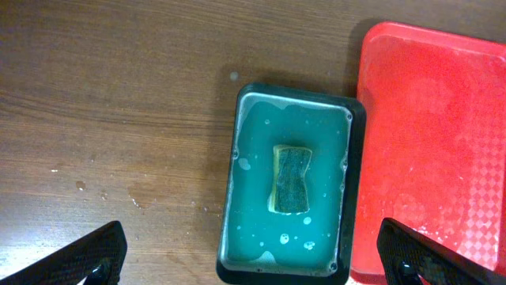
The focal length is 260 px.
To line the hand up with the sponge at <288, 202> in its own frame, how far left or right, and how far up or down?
Right 4.9cm, down 16.5cm

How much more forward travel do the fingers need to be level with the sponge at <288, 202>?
22.1cm

